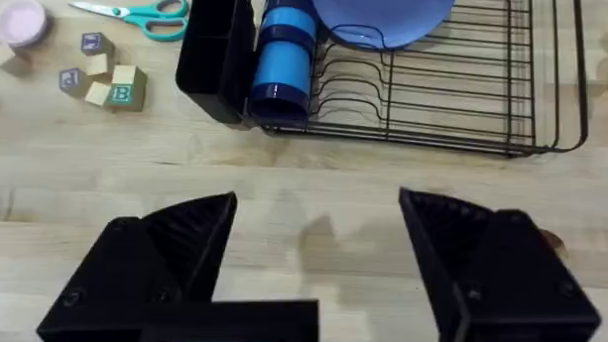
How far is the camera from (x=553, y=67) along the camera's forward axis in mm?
509

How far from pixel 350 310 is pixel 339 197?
0.142 meters

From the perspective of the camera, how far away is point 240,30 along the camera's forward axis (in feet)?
1.434

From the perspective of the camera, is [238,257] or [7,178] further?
[7,178]

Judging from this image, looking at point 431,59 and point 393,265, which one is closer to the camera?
point 393,265

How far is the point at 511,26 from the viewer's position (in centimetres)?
52.9

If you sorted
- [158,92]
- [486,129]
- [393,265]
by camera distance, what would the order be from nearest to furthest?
1. [393,265]
2. [486,129]
3. [158,92]

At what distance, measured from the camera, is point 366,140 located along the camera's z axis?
50.1cm

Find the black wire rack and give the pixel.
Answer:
[447, 81]

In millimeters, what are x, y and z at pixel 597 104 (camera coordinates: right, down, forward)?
(407, -92, 491)

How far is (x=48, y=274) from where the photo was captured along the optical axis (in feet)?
1.601

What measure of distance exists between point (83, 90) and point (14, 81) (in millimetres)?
126

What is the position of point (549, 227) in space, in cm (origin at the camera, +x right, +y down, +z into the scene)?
(31.6, 7.3, 45.9)

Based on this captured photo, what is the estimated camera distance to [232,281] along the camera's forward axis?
47.0cm

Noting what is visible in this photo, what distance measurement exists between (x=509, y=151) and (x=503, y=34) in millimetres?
188

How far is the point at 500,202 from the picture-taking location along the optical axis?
47.0 cm

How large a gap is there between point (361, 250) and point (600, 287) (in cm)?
29.5

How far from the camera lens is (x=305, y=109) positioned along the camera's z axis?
444mm
